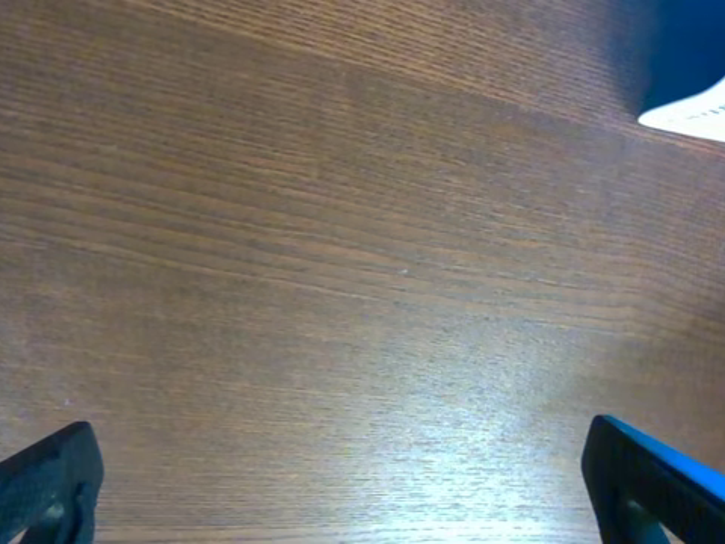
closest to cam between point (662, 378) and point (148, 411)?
point (148, 411)
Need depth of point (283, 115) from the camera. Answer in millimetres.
217
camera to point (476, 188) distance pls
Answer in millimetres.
247
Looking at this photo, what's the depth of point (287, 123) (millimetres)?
219
